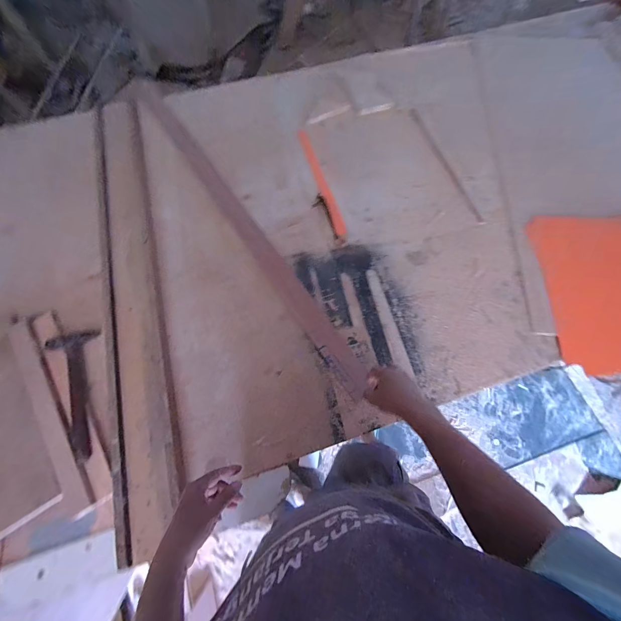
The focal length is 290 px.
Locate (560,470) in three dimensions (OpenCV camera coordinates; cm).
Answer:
(112.5, 71.6, 128.1)

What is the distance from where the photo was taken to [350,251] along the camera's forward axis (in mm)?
772

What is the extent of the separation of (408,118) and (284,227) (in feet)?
1.916

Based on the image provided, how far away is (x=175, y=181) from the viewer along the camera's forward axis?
0.849 meters

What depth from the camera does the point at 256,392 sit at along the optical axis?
0.642 metres

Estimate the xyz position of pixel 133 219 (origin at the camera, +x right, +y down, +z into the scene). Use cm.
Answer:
(-47.5, -24.5, 76.8)

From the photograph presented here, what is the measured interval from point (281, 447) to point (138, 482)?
0.937ft

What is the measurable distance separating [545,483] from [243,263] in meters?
1.591

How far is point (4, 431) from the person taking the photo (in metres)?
0.597

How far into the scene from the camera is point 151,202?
2.663 ft

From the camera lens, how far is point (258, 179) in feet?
2.796

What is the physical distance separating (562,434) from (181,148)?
195.4 cm

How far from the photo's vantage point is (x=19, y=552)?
0.531 meters

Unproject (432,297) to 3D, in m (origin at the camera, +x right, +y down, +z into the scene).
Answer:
(0.309, -0.033, 0.724)

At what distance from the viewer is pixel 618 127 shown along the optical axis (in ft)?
3.466

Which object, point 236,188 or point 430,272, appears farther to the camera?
point 236,188

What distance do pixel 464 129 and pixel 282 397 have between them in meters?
1.036

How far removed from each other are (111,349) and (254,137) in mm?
739

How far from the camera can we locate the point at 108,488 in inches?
21.82

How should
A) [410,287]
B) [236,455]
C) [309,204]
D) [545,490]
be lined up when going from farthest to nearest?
1. [545,490]
2. [309,204]
3. [410,287]
4. [236,455]

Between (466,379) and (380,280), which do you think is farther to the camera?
(380,280)

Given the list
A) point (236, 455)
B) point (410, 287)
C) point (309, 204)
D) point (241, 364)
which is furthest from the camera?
point (309, 204)

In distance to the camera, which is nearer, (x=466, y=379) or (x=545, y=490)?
(x=466, y=379)
